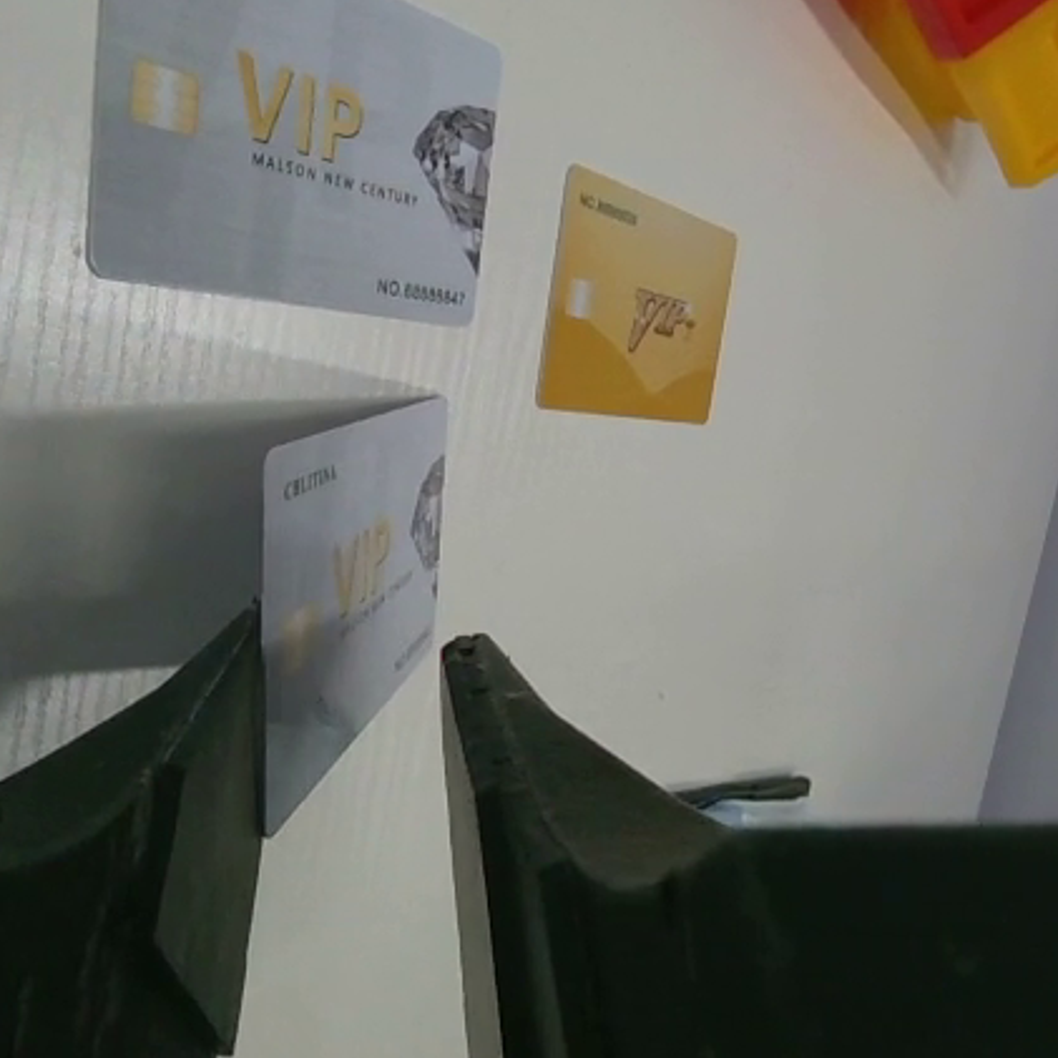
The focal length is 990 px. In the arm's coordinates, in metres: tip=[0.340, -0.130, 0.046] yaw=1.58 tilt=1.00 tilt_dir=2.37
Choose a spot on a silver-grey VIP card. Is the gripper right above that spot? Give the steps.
Silver-grey VIP card: at (295, 124)
Where the gripper would land: (314, 639)
Offset right in the picture ~ 0.014 m
Offset up in the picture ~ 0.080 m
Picture right, in the arm's axes = (cos(yaw), sin(yaw)) = (cos(1.58), sin(1.58)) = (-0.009, 1.000)
Picture up, in the arm's axes = (-sin(yaw), cos(yaw)) = (-1.000, -0.009)
Move = offset right * picture right + offset up * picture up = 0.014 * (-0.009, 1.000) + 0.080 * (-1.000, -0.009) = (-0.080, 0.013) m
New position = tip + move = (0.340, -0.130) + (-0.080, 0.013) = (0.260, -0.117) m
Distance to move = sqrt((-0.080)**2 + 0.013**2) = 0.081 m
Lined up (within 0.02 m)? 0.081 >= 0.02, so no
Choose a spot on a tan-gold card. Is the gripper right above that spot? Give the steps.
Tan-gold card: at (642, 280)
Where the gripper would land: (314, 639)
Offset right in the picture ~ 0.126 m
Offset up in the picture ~ 0.056 m
Picture right, in the arm's axes = (cos(yaw), sin(yaw)) = (cos(1.58), sin(1.58)) = (-0.009, 1.000)
Picture up, in the arm's axes = (-sin(yaw), cos(yaw)) = (-1.000, -0.009)
Move = offset right * picture right + offset up * picture up = 0.126 * (-0.009, 1.000) + 0.056 * (-1.000, -0.009) = (-0.057, 0.125) m
New position = tip + move = (0.340, -0.130) + (-0.057, 0.125) = (0.283, -0.005) m
Distance to move = sqrt((-0.057)**2 + 0.125**2) = 0.137 m
Lined up (within 0.02 m)? 0.137 >= 0.02, so no
